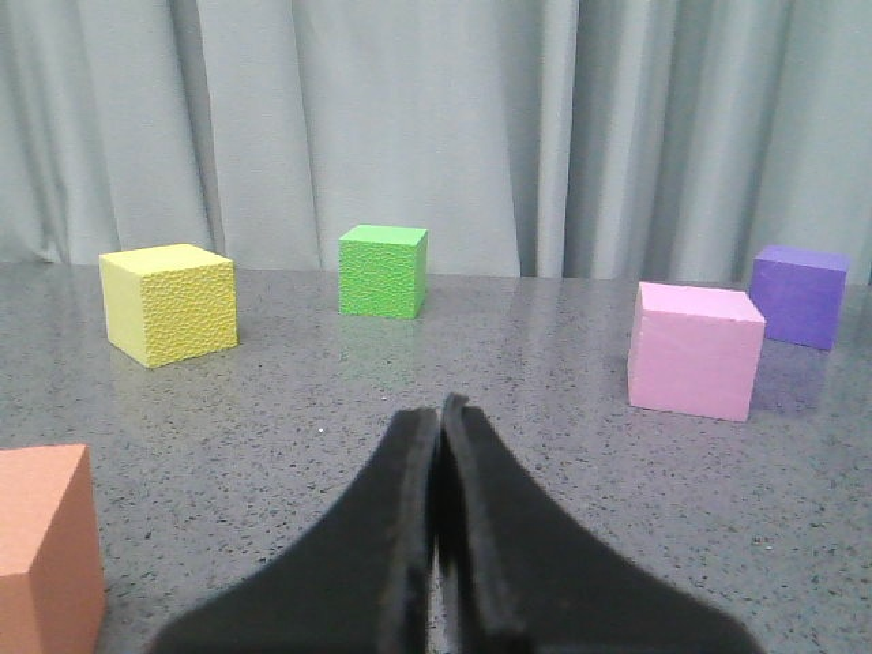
Query: If the yellow cube at (168, 293) had been mistakenly moved to exactly where the lilac cube at (797, 285) is, which way would it need to go back in the image, right or left?
Result: left
Query: If the picture were mirrored vertically, on which side of the lilac cube at (797, 285) would the yellow cube at (168, 293) show up, left or right?
Result: left
